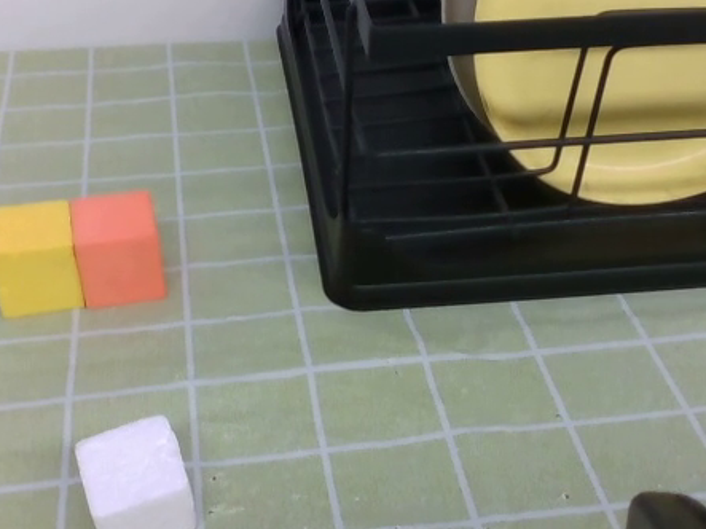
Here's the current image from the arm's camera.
Please compare point (86, 462) and point (90, 24) and say which is nearer to the camera. Answer in JSON.
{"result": "point (86, 462)"}
Give me the range from the camera to point (426, 104). In mm, please. Answer in JSON.
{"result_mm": 602}
So is point (139, 517) further from the camera than 400mm, would you say? Answer in JSON.
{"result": false}
How far back from the lens is point (501, 448), in mm? Answer in JSON.
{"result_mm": 394}
Please tell me the depth of point (284, 384) as seen from the camera. In mm, please. Answer in JSON.
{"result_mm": 422}
How much distance separates the camera from point (190, 121), in mm? Answer in JSON.
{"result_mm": 616}
Give me the direct distance from point (139, 517) to point (86, 462). In mm, please. Answer in JSON.
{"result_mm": 29}
